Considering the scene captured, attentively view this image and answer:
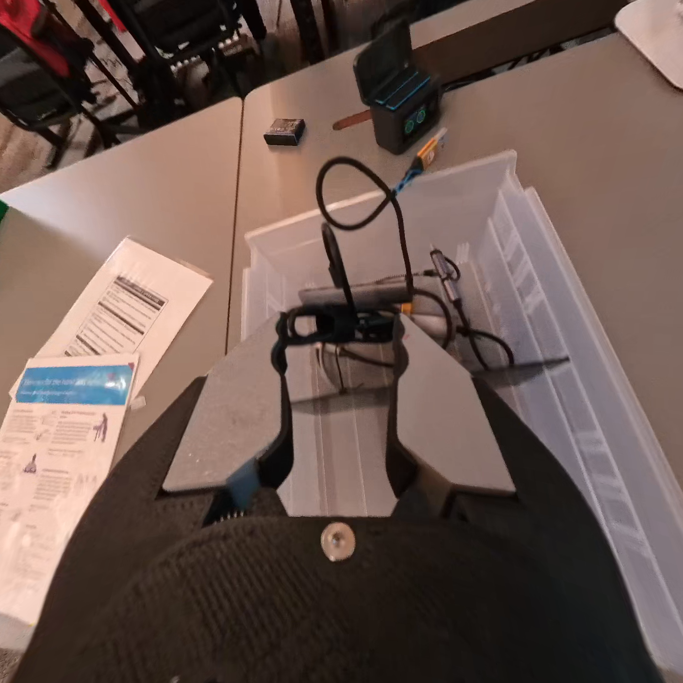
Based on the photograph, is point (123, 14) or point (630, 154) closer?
point (630, 154)

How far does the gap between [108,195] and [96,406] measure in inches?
15.66

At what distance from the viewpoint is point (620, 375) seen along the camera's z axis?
0.464 feet

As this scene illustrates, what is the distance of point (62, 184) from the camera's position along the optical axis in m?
0.577

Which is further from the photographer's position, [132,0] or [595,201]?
[132,0]

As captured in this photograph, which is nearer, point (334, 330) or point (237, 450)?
point (237, 450)

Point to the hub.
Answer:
(354, 294)

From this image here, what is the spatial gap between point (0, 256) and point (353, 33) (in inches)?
88.81

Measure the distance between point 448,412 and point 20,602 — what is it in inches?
19.73

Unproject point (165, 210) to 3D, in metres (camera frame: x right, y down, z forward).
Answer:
(-0.279, -0.208, 0.455)

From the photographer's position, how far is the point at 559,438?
195 mm

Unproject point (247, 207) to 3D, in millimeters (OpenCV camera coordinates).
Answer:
(-134, -191, 407)

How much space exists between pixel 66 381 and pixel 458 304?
50.2 cm

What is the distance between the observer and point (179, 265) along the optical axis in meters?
0.404

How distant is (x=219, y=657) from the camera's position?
0.038 meters

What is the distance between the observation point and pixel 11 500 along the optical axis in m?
0.349

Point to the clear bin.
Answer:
[536, 295]

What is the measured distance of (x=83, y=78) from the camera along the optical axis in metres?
1.611

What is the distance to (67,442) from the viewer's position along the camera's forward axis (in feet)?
1.161
